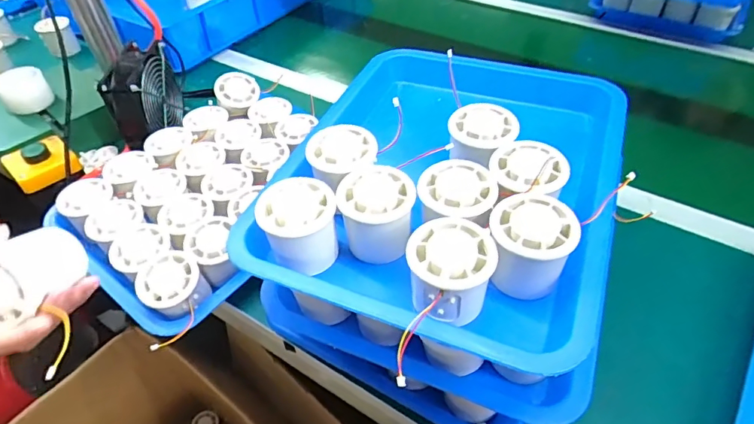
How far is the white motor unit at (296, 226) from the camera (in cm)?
35.8
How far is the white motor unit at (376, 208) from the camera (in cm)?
35.9
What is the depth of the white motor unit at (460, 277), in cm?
31.8
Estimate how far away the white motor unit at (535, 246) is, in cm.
32.9
